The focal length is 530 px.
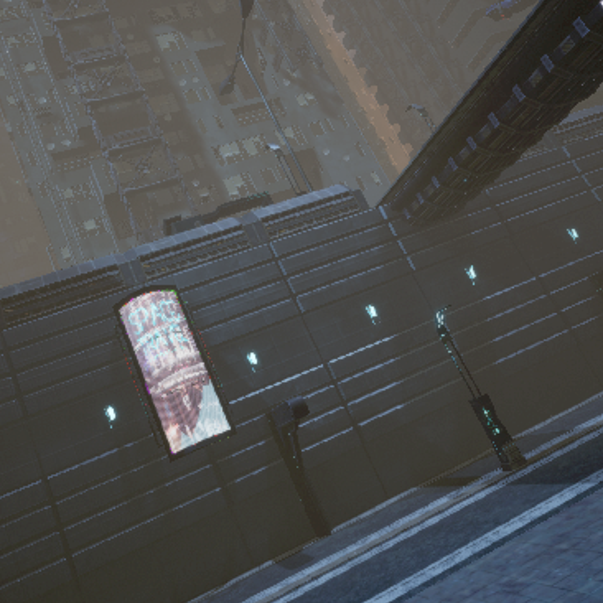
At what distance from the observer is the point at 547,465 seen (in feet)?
56.9

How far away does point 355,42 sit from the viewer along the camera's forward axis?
210ft

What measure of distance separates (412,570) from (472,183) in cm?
1614

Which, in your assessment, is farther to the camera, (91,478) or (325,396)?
(325,396)

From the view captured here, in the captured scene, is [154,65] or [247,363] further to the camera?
[154,65]

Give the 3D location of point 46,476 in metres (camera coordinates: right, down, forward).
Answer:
(-9.54, 6.57, 18.55)

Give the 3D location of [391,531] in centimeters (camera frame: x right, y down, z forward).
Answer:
(265, 711, 1686)

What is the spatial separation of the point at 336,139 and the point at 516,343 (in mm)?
26047

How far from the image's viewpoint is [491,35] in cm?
5115

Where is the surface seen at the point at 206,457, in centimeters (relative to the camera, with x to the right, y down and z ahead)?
(-375, 604, 2010)

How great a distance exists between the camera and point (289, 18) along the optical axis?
46681mm

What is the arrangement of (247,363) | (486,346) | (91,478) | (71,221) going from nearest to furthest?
(91,478), (247,363), (486,346), (71,221)

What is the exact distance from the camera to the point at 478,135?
20.8m

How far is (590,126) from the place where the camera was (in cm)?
3334

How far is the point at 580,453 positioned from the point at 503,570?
767cm

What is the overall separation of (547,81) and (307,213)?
11074mm

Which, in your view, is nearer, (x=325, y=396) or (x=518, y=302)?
(x=325, y=396)

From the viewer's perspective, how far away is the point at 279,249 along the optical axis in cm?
2409

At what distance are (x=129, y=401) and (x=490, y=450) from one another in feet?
49.4

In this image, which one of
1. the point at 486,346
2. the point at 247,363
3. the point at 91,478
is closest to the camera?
the point at 91,478

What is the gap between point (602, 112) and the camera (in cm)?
3378

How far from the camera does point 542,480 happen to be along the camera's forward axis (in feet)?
52.4

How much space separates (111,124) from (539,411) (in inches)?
1338
